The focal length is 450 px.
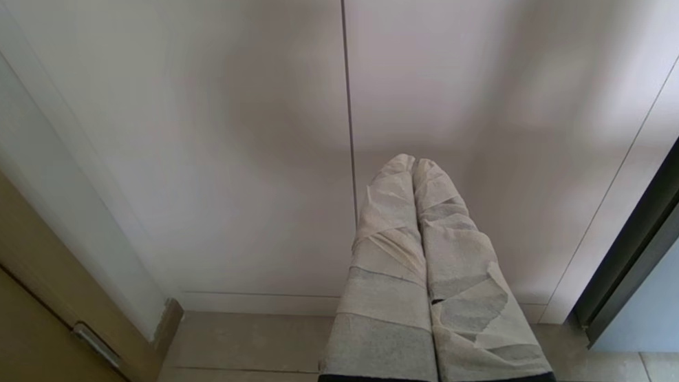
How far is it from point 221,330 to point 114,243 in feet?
1.29

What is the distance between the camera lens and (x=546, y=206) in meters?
0.84

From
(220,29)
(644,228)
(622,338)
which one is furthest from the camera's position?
(622,338)

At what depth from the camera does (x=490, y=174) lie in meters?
0.79

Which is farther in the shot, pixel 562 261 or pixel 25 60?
pixel 562 261

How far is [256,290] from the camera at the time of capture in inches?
45.20

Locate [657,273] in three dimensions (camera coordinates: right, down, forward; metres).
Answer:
(0.607, 0.158, 0.820)

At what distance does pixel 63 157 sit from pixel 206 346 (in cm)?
61.1

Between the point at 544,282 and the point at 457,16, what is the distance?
0.70m

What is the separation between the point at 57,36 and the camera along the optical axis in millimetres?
655

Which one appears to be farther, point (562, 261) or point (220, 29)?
point (562, 261)

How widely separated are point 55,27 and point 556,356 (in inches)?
48.15

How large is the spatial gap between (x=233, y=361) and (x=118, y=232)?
1.430 feet

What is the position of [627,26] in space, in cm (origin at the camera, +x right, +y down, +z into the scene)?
(38.1, -21.8, 57.5)

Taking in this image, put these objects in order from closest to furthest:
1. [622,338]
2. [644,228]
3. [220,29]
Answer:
[220,29] < [644,228] < [622,338]

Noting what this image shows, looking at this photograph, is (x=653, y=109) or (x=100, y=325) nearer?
(x=653, y=109)

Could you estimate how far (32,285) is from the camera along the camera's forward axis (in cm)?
74.2

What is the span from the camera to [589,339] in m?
1.11

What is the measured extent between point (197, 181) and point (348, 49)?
0.40 m

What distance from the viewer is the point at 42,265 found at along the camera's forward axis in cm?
74.5

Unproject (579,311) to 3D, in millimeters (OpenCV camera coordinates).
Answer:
(610, 306, 1106)

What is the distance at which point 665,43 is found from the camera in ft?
1.93

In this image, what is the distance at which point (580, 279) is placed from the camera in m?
1.00
